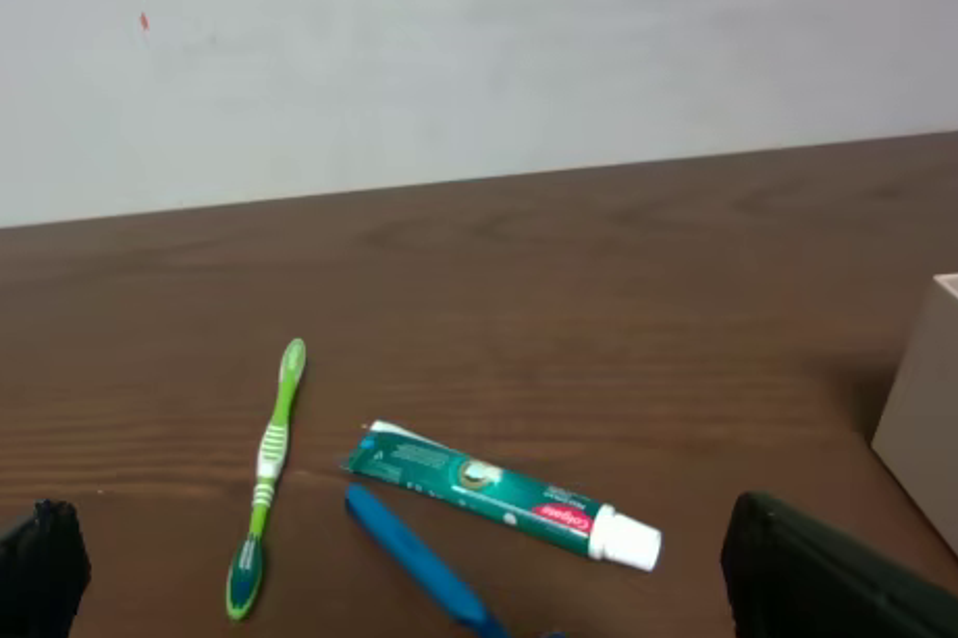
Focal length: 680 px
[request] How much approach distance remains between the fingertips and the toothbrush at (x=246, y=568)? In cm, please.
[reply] 12.6 cm.
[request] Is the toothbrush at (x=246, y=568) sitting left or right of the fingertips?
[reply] Left.
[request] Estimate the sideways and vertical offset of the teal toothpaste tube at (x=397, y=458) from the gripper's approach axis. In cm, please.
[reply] Right by 0.5 cm, down by 13.6 cm.
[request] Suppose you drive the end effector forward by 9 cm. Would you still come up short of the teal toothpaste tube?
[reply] Yes.
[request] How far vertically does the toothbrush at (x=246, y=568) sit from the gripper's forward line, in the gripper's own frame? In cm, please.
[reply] Down by 15.0 cm.
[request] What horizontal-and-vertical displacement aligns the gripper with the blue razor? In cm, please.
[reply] Right by 0.1 cm, down by 13.9 cm.
